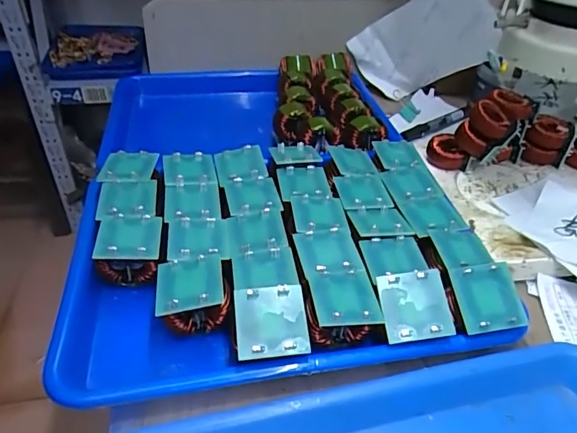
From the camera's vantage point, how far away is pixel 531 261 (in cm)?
38.8

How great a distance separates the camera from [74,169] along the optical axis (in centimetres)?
146.7

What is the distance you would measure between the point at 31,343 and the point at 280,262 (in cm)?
105.0

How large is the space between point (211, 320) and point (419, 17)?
0.517 m

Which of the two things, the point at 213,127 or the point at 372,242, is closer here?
the point at 372,242

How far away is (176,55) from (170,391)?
91.7cm

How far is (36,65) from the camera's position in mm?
1261

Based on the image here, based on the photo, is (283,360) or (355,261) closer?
(283,360)

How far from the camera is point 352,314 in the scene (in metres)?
0.308

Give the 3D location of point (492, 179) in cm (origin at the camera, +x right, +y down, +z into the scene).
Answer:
(21.5, -3.9, 48.6)

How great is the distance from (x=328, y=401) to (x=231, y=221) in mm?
167

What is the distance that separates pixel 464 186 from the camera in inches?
18.70

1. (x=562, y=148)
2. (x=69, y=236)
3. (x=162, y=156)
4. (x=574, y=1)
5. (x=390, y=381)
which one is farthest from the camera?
(x=69, y=236)

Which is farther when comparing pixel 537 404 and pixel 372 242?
pixel 372 242

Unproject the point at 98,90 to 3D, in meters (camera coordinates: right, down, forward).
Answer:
(-0.519, -0.345, 1.313)

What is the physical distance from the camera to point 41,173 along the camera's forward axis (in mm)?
1470

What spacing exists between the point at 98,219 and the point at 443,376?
11.04 inches

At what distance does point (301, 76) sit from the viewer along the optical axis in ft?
2.062

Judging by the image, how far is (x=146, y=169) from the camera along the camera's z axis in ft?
1.460

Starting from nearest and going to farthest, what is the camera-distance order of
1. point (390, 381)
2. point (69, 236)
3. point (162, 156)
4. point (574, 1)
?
1. point (390, 381)
2. point (574, 1)
3. point (162, 156)
4. point (69, 236)

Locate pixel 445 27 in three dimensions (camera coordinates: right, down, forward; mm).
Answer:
(219, -264, 645)

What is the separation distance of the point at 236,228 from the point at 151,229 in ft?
0.219

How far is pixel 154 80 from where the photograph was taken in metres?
0.662
